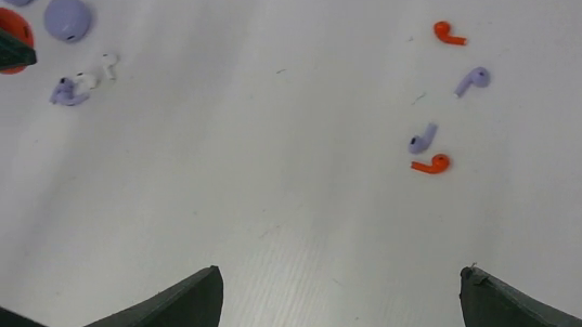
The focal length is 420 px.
Question: Would going 68 cm forward leave the gripper's fingertips short of the orange earbud located at 443,28? Format: JSON
Answer: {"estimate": false}

Question: Which sideways move, left or right, lines the gripper up with the orange earbud located at 443,28? Format: JSON
Answer: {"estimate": "right"}

Question: Should the gripper move to the right or to the left in order to pull away from the lilac earbud located at 479,77? Format: JSON
Answer: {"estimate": "left"}

